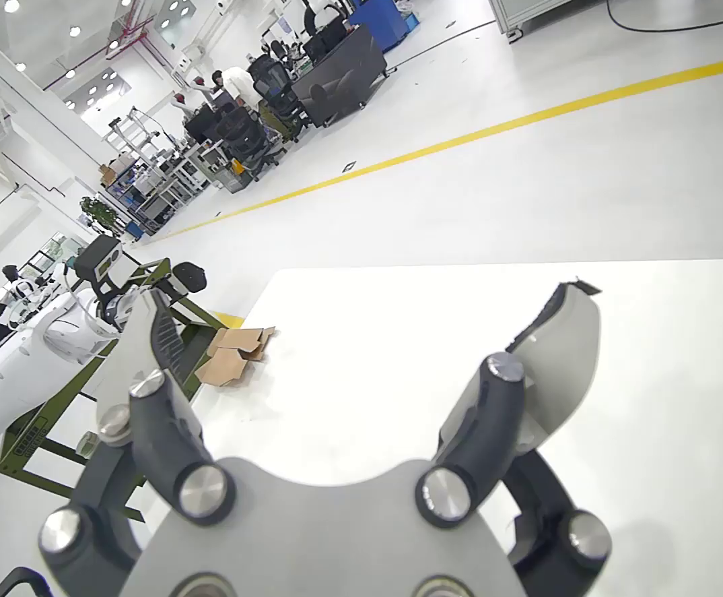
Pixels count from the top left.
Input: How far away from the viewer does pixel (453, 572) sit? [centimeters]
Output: 5.2 cm
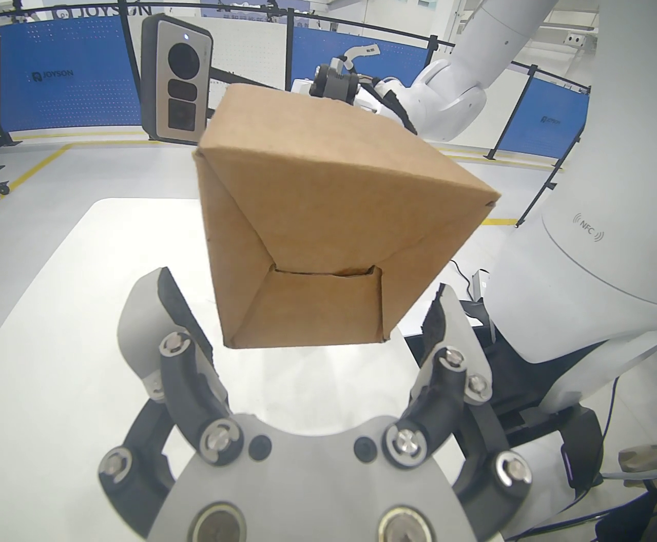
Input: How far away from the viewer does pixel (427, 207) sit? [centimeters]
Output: 7.1 cm
